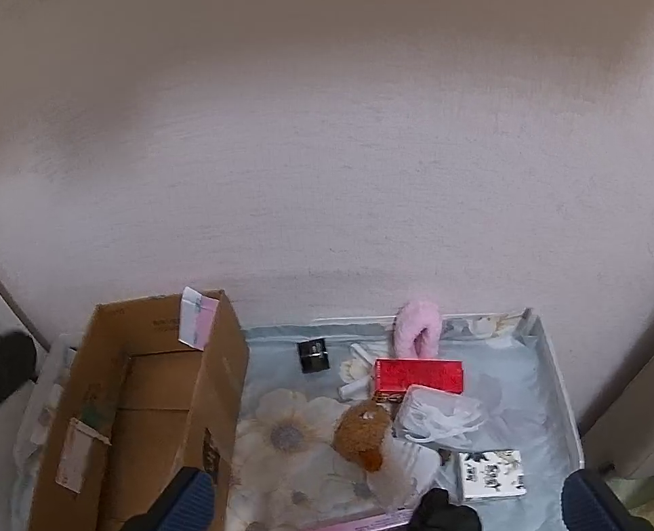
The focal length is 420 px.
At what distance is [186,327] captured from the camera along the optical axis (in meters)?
0.424

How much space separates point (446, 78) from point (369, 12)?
7.1 centimetres

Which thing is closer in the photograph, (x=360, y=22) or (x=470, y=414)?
(x=360, y=22)

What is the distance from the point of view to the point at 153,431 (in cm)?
40.7

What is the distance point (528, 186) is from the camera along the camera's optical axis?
31.3 cm

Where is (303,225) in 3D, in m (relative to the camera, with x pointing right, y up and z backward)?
(-0.021, 0.035, -0.369)

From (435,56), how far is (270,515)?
40.1 centimetres

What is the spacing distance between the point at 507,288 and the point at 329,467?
9.95 inches

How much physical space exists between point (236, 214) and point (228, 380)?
0.164 meters

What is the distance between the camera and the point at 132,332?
442 millimetres

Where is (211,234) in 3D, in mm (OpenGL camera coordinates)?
(-106, 32, -374)

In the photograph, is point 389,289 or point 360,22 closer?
point 360,22

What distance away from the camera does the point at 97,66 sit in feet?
0.868

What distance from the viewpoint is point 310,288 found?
1.379 feet

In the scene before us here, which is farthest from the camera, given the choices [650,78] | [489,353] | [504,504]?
[489,353]

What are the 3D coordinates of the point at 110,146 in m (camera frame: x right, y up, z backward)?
(-0.182, 0.107, -0.308)

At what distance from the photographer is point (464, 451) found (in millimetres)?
346

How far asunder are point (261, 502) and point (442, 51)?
403 mm

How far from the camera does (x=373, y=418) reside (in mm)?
362

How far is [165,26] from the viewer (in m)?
0.248

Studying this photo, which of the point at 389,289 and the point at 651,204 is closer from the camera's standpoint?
the point at 651,204

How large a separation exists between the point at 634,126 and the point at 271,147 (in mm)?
280

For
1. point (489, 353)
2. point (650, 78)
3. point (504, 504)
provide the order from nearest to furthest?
point (650, 78) → point (504, 504) → point (489, 353)
